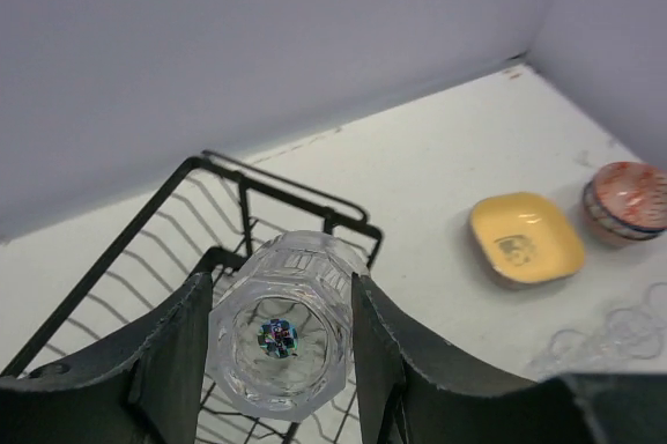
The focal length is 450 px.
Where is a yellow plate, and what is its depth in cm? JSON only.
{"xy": [530, 242], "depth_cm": 66.5}
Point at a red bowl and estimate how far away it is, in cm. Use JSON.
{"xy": [629, 190], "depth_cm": 66.7}
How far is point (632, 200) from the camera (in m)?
0.665
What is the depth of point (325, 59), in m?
0.717
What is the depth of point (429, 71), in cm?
86.2
